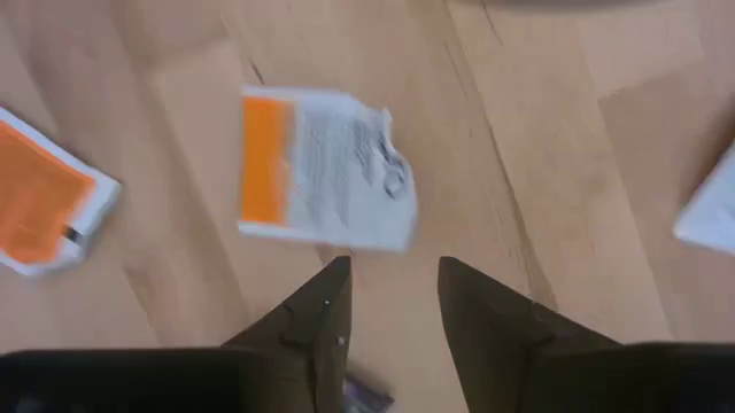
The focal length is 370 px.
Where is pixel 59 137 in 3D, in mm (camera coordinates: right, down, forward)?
(-143, -33, 172)

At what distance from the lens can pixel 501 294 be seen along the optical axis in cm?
7.9

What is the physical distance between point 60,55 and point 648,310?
0.292m

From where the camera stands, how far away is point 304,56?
0.162 metres

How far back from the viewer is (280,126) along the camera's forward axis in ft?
0.536

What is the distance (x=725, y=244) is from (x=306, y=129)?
191 mm

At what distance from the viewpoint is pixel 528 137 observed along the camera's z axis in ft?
0.531

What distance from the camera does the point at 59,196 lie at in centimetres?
17.1

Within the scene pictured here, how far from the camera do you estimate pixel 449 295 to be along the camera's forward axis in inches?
3.75

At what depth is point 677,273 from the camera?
0.546 ft

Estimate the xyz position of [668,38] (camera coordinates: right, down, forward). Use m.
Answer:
(0.127, -0.071, 0.154)

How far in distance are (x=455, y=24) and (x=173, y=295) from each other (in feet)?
0.589

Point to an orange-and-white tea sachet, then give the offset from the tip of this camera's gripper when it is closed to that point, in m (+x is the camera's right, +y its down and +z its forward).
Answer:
[322,172], offset (-0.029, -0.034, 0.051)

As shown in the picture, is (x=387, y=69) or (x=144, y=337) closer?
(x=387, y=69)

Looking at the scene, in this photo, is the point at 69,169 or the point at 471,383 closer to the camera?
the point at 471,383

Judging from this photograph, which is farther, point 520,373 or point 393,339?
point 393,339

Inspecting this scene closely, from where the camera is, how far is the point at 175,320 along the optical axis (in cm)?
18.1

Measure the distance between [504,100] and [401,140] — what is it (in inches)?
1.87
